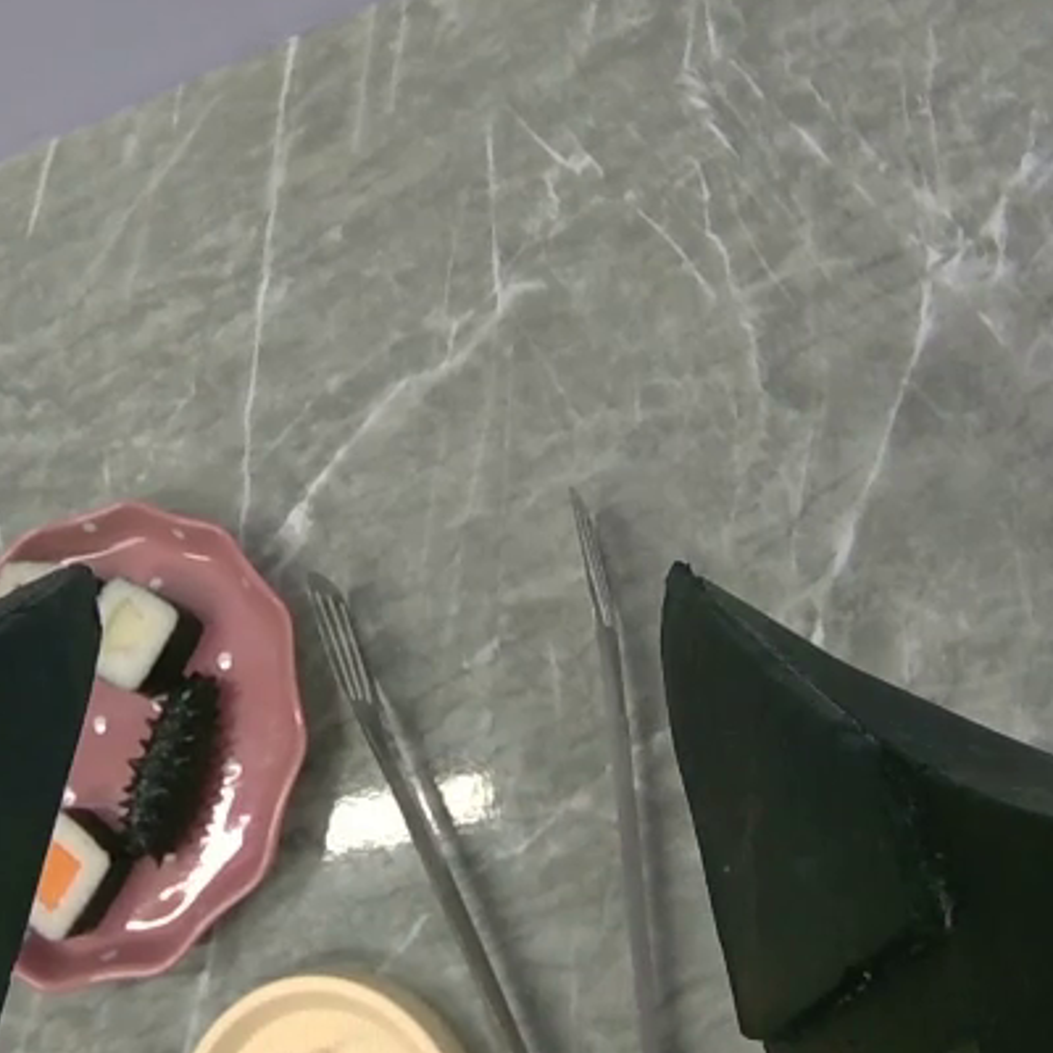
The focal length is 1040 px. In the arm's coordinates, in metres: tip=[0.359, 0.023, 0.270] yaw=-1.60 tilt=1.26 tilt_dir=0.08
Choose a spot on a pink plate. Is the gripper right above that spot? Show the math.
Pink plate: pixel (169, 904)
Spot straight below the gripper: (637, 760)
Offset right in the image ≈ -0.184 m
Offset up in the image ≈ -0.051 m
Image right, in the arm's axes = (cos(yaw), sin(yaw)) = (cos(-1.60), sin(-1.60)) = (-0.029, -1.000)
Image up, in the arm's axes = (-sin(yaw), cos(yaw)) = (1.000, -0.029)
Move = offset right * image right + offset up * image up = -0.184 * (-0.029, -1.000) + (-0.051) * (1.000, -0.029) = (-0.046, 0.185) m
Target = tip + move = (0.359, 0.023) + (-0.046, 0.185) = (0.313, 0.208) m
Length of the move = sqrt((-0.046)^2 + 0.185^2) = 0.191 m
Lined up (within 0.02 m)? 0.191 >= 0.02, so no
